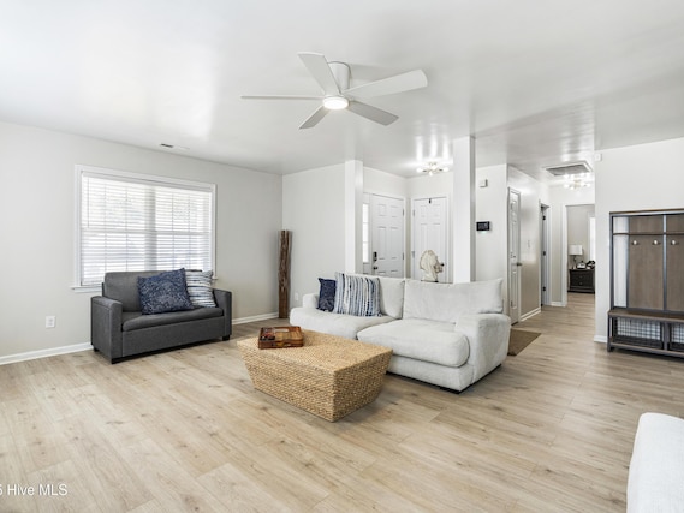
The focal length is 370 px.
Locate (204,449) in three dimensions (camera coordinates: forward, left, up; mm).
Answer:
(2205, 811, -1146)

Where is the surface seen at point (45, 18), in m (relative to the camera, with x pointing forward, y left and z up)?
(2.11, 1.68, 1.34)

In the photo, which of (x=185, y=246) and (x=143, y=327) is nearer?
(x=143, y=327)

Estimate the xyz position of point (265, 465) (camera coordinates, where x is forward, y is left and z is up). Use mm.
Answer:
(2045, 422, -1150)

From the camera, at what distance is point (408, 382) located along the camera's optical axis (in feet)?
10.8

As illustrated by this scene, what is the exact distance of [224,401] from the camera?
289 centimetres

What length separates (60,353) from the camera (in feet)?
13.7

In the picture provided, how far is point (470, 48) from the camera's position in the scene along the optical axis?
7.79 feet

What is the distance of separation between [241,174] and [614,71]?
482 centimetres

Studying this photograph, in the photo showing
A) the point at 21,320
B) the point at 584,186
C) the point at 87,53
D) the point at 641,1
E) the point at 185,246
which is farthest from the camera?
the point at 584,186

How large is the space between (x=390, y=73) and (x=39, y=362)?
4425 millimetres

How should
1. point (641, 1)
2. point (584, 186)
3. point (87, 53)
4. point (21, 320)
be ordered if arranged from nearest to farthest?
point (641, 1), point (87, 53), point (21, 320), point (584, 186)

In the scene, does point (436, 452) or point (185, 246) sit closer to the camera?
point (436, 452)

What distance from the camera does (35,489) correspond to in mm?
1861

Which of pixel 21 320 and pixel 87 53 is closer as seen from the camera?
pixel 87 53

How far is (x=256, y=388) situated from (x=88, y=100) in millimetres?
2882

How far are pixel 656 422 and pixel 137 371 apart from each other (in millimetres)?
3882

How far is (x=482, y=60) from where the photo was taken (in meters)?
2.53

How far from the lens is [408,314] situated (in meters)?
3.98

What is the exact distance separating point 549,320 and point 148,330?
5879 millimetres

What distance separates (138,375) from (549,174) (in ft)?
22.0

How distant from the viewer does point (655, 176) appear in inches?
170

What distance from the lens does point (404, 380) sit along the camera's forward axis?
334cm
